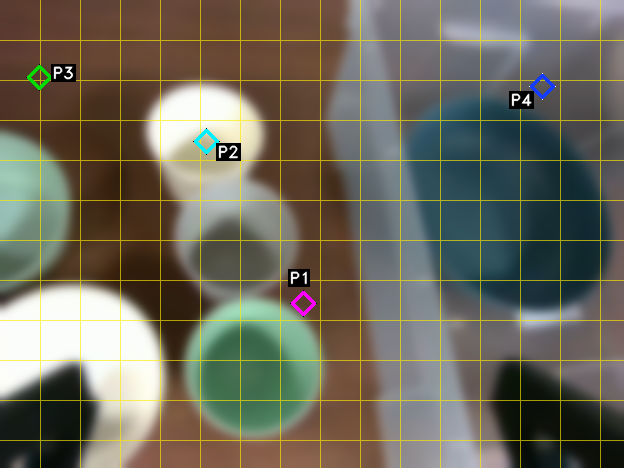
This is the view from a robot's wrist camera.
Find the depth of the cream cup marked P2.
About 13.7 inches.
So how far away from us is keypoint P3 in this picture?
That's 14.2 inches.
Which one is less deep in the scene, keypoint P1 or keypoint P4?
Keypoint P1 is closer.
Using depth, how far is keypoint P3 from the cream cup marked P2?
My estimate is 6.5 inches.
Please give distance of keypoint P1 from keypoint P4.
Somewhere around 13.4 inches.
